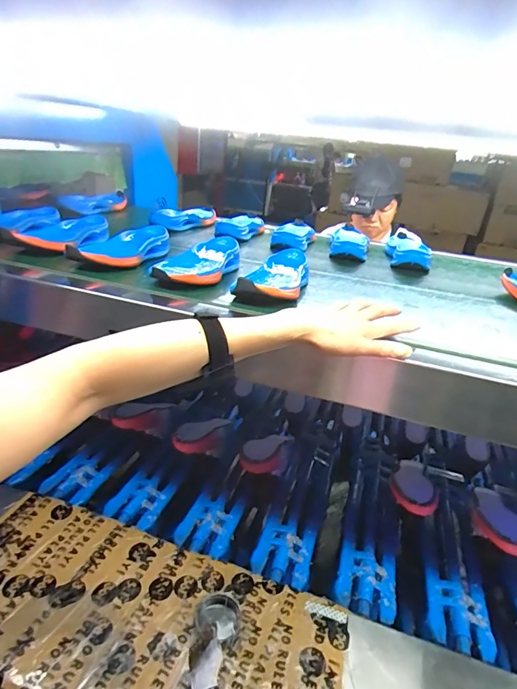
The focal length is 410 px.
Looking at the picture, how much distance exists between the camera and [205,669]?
0.390 meters

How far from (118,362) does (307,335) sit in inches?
7.87

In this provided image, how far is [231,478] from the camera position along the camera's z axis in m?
0.811

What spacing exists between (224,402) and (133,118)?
0.767m

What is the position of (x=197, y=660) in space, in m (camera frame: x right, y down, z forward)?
(-0.058, 0.303, 0.397)

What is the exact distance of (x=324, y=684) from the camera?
50.1 cm

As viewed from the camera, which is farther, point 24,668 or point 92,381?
point 24,668

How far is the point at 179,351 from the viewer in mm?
392

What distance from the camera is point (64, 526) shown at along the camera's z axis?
0.669 meters

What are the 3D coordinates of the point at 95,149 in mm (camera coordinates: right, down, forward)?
(-423, -505, 1074)

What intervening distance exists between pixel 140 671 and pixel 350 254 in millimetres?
763

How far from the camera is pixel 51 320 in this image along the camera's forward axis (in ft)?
1.990

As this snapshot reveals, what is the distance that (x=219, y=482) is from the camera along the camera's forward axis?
0.812m

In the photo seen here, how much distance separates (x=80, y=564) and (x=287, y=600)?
1.011ft

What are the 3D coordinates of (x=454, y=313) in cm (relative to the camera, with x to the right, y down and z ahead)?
(30.7, -4.9, 64.9)

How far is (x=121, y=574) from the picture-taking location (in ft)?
1.980

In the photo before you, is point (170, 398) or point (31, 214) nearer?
point (31, 214)

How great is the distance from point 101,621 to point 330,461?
1.765 ft

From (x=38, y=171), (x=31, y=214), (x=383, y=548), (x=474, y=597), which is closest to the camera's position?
(x=474, y=597)

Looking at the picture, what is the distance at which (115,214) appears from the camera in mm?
1157

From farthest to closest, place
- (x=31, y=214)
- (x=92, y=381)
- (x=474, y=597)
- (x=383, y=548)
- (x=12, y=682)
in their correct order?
1. (x=31, y=214)
2. (x=383, y=548)
3. (x=474, y=597)
4. (x=12, y=682)
5. (x=92, y=381)

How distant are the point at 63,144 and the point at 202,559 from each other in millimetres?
977
